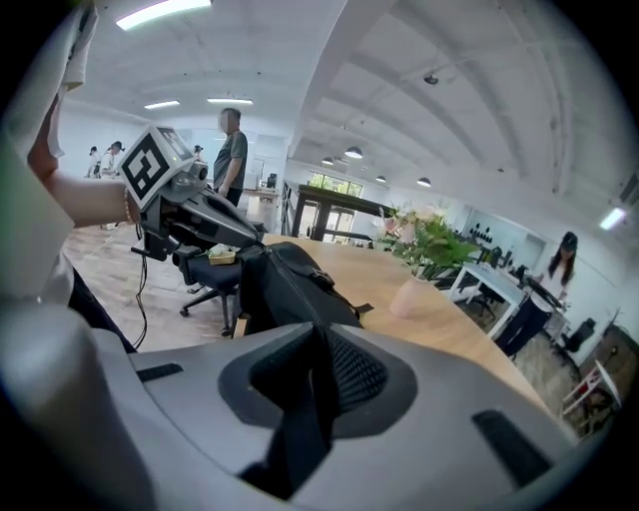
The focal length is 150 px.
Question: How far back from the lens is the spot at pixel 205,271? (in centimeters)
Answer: 82.0 cm

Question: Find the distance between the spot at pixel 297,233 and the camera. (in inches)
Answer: 34.4 in

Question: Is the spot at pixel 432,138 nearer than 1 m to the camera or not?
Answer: No

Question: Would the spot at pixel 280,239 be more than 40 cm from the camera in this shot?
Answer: Yes

